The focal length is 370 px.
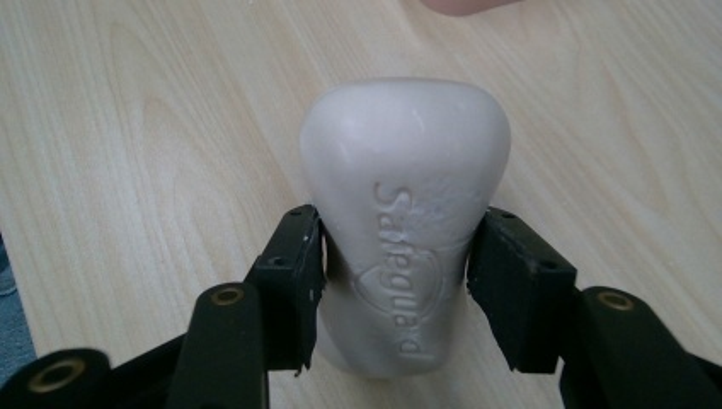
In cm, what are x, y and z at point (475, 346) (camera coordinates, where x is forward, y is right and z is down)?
(13.8, 4.3, 5.3)

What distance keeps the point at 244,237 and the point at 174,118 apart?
0.061 m

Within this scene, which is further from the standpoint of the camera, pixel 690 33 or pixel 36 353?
pixel 690 33

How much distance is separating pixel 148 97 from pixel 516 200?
0.162m

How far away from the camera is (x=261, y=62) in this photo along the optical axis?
0.542 feet

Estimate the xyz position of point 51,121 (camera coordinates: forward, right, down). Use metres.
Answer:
(0.155, -0.130, -0.035)

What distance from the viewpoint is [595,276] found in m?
0.146

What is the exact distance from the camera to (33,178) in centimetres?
14.8

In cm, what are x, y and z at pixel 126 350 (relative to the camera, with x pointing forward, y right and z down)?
(13.3, -8.4, 5.3)

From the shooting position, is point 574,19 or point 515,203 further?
point 574,19

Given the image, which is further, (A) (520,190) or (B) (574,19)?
(B) (574,19)

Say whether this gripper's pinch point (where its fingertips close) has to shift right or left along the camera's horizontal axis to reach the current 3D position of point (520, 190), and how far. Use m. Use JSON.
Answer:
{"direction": "right", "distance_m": 0.058}

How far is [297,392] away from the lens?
130 millimetres

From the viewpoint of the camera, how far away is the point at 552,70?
0.556 feet

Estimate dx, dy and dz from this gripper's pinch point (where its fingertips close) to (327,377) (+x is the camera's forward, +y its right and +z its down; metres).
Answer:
(0.021, -0.021, 0.056)

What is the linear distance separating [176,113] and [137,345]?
9.3 centimetres

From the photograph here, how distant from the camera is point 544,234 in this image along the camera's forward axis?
0.492ft

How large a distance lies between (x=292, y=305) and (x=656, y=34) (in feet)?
0.700

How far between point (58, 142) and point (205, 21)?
81mm

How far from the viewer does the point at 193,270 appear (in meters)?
0.141

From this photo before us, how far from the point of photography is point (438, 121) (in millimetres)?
69

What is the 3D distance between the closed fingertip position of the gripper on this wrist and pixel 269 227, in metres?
0.056

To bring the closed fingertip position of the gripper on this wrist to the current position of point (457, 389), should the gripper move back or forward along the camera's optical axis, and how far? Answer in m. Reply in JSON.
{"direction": "forward", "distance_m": 0.022}

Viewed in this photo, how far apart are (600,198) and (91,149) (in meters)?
0.213

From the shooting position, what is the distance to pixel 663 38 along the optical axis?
0.176m
